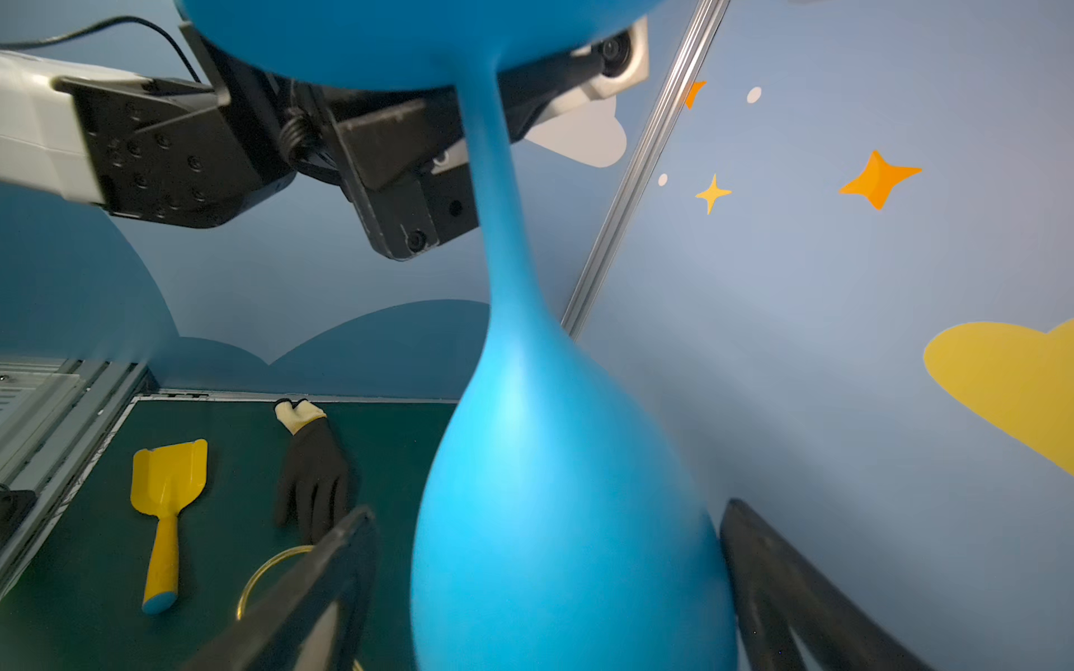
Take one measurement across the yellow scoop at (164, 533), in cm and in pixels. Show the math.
Actual size ≈ 20.3 cm
Endpoints: (158, 613), (171, 445)
Size in pixels = √((171 - 158)² + (613 - 445)²) = 169 px
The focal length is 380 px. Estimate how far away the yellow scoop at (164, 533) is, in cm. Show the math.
Distance from the camera = focal length · actual size / size in pixels = 380 · 20.3 / 169 = 45.6 cm
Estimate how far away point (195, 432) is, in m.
0.562
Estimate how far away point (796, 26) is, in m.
0.496
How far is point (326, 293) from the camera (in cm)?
66.1
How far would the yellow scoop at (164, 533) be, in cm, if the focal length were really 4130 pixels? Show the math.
Distance from the camera = focal length · actual size / size in pixels = 4130 · 20.3 / 169 = 496.1 cm
